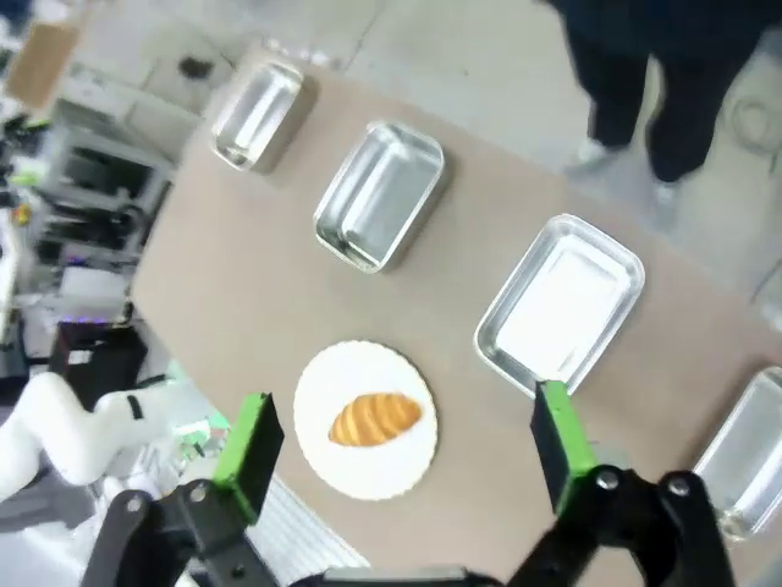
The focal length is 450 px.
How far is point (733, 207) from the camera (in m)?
1.007
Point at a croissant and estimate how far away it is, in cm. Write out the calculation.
Pixel: (376, 420)
Endpoints: (376, 391), (376, 445)
Size in pixels = 445 - 391 = 54 px
Real size ~ 6.4 cm
Depth = focal length * real size / size in pixels = 450 * 6.4 / 54 = 53.3 cm
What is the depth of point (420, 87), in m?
1.493
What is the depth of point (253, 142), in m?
0.643
